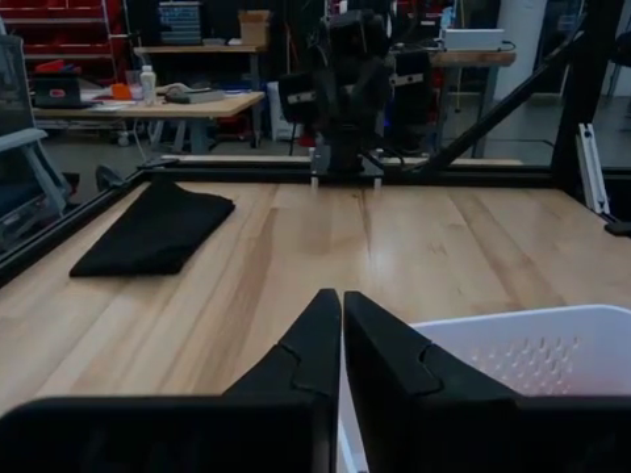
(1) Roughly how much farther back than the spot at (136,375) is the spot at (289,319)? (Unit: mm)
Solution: About 67 mm further away.
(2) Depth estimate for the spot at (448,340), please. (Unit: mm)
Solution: 239 mm.
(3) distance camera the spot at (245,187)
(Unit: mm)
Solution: I'd estimate 737 mm.
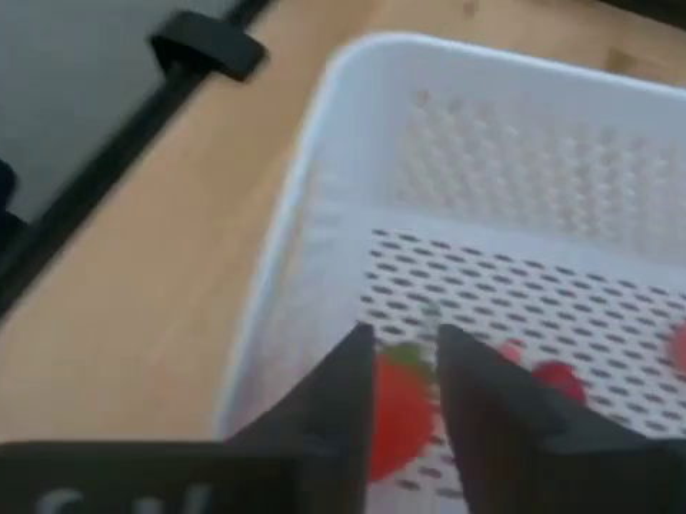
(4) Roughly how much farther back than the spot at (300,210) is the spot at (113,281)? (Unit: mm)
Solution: About 70 mm further away.
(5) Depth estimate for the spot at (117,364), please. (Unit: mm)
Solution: 180 mm.
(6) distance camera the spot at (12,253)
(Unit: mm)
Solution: I'd estimate 199 mm.
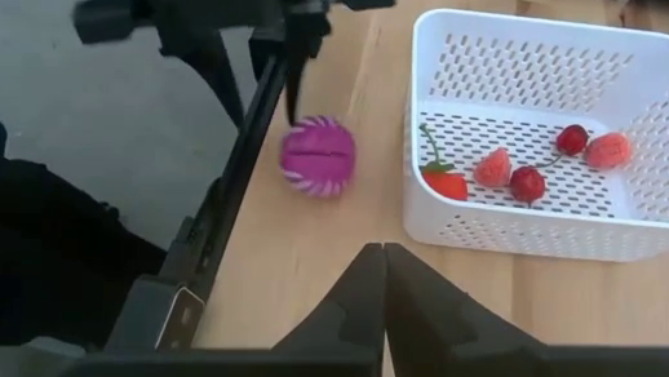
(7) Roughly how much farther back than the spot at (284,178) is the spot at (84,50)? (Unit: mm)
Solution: About 1126 mm further away.
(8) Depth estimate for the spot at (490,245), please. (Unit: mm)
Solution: 278 mm.
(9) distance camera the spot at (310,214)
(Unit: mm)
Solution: I'd estimate 301 mm.
